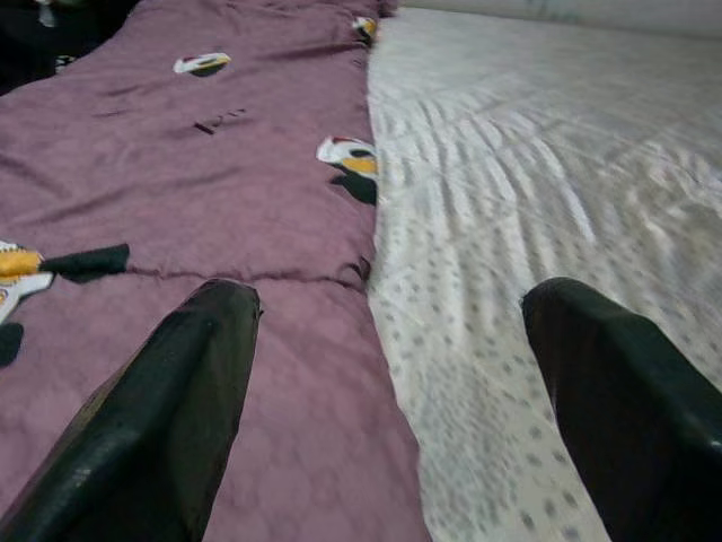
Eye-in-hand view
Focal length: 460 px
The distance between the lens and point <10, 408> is 0.204m.
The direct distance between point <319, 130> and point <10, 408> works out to 0.386m.
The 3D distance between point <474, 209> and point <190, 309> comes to 0.404m.
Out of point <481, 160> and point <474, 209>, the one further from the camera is point <481, 160>.
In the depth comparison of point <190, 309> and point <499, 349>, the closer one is point <190, 309>.
